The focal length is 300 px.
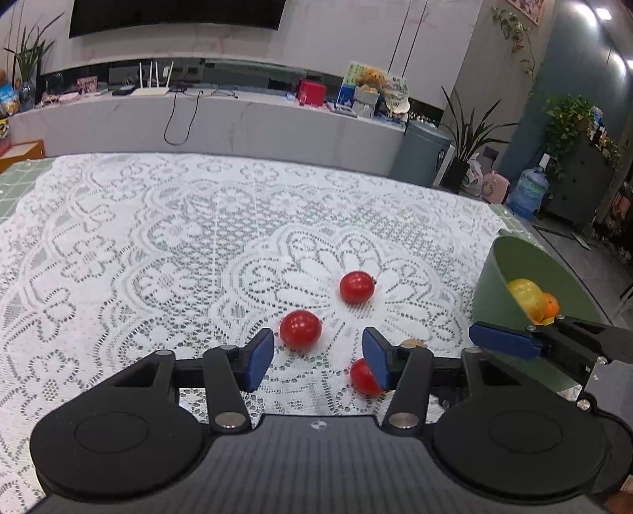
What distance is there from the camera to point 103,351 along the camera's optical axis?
6.66 inches

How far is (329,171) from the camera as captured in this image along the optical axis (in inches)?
19.45

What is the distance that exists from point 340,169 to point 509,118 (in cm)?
150.6

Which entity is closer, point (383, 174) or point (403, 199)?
point (403, 199)

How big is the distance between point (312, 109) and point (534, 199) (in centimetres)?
187.2

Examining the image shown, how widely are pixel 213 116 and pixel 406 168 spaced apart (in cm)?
103.0

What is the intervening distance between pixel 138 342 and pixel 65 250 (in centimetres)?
15.3

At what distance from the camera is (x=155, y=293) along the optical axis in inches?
8.71

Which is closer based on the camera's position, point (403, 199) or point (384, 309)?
point (384, 309)

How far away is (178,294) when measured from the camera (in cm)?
22.9

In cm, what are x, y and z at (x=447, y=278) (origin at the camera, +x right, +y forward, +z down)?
(16.0, 34.0, 1.8)

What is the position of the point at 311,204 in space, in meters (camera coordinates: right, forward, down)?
(-0.008, 0.390, -0.080)

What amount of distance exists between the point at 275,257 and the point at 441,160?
1.410 m

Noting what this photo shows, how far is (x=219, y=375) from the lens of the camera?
0.082m

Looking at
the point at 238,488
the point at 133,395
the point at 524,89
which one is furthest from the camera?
the point at 524,89

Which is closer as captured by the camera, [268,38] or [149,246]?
[149,246]

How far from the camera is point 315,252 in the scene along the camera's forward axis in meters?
0.315

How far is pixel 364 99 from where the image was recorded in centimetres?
147.1

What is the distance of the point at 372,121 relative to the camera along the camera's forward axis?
4.809ft

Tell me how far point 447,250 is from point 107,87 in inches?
73.92

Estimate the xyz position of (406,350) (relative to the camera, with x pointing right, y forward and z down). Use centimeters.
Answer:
(3.3, 10.2, 3.2)

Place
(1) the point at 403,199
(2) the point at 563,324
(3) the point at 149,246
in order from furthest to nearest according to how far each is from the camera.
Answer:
(1) the point at 403,199 → (3) the point at 149,246 → (2) the point at 563,324

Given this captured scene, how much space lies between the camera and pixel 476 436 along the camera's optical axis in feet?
0.160
